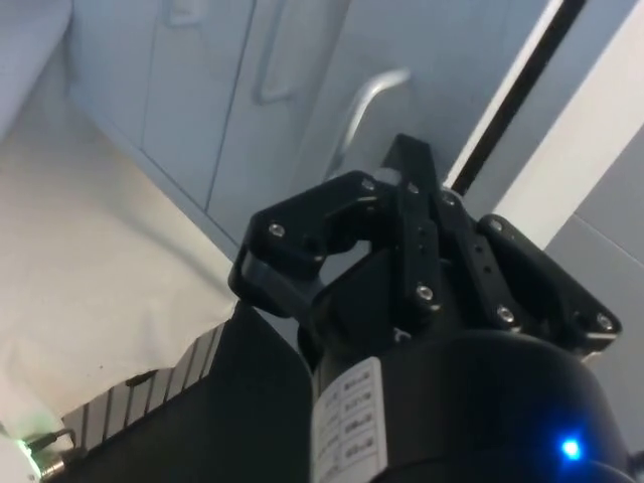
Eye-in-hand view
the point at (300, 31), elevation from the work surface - 20 centimeters
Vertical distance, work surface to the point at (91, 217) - 0 centimeters
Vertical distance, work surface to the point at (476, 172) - 32 centimeters
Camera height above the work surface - 39 centimeters
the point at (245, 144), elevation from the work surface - 19 centimeters
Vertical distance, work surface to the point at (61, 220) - 0 centimeters
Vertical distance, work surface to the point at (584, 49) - 33 centimeters
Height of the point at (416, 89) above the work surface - 28 centimeters
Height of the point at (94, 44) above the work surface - 3 centimeters
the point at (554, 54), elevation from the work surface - 32 centimeters
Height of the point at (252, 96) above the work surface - 18 centimeters
